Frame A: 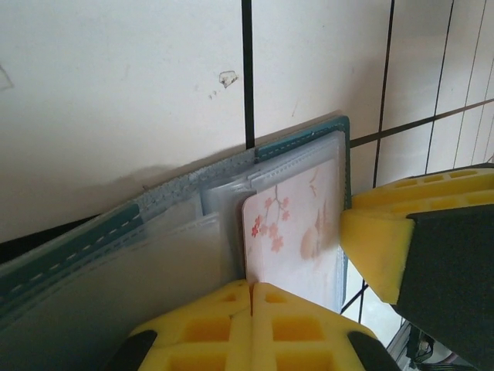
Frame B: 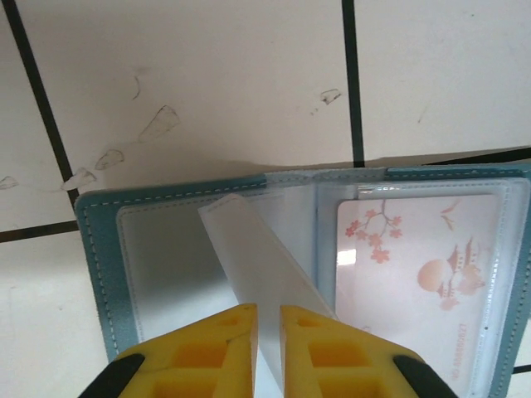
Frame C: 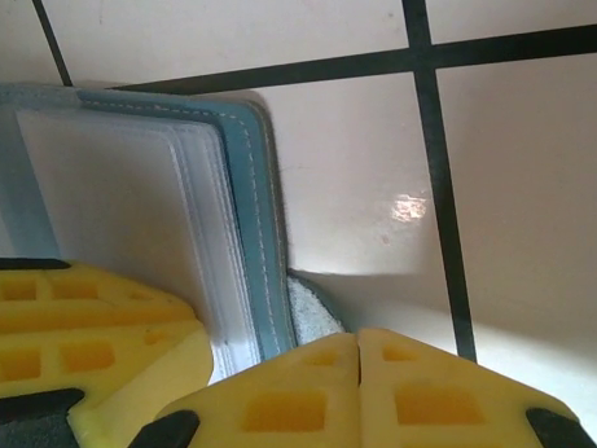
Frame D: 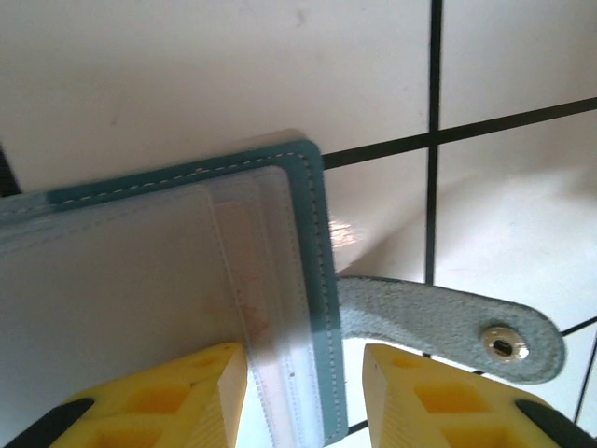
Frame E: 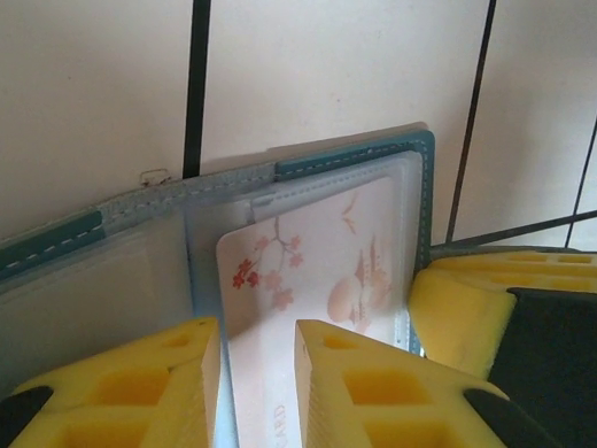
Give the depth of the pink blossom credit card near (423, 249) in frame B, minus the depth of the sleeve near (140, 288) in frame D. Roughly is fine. 32 mm.
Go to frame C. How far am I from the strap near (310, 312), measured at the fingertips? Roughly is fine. 28 mm.
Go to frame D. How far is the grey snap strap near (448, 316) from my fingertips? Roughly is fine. 40 mm.
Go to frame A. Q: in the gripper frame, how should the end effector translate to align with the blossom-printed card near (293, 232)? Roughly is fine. Right: 16 mm / up: 8 mm.
